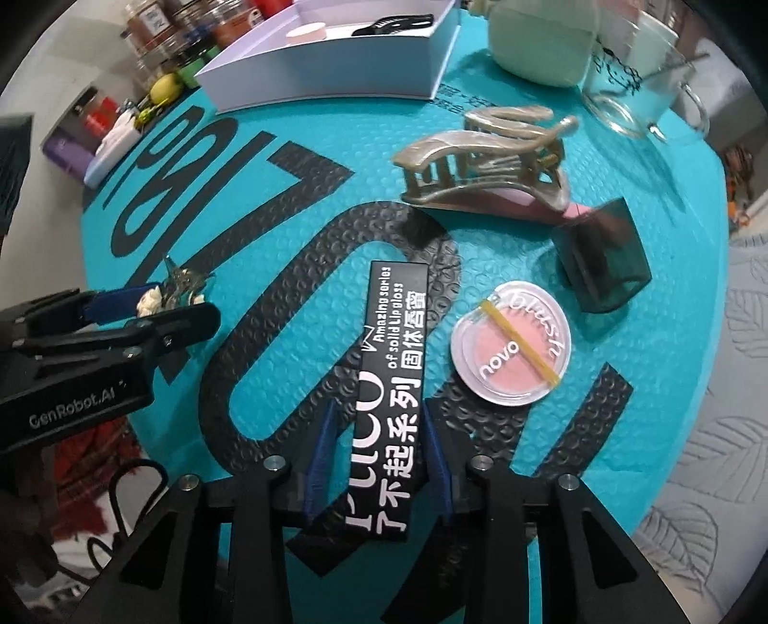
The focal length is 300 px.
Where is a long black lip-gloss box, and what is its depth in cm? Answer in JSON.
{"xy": [391, 375], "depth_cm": 11.2}
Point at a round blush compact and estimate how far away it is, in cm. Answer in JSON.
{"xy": [511, 347], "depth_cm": 11.6}
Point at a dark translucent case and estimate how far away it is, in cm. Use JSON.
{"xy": [602, 259], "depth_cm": 10.1}
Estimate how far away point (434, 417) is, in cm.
10.6
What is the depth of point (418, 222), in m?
0.15
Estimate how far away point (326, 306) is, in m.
0.14
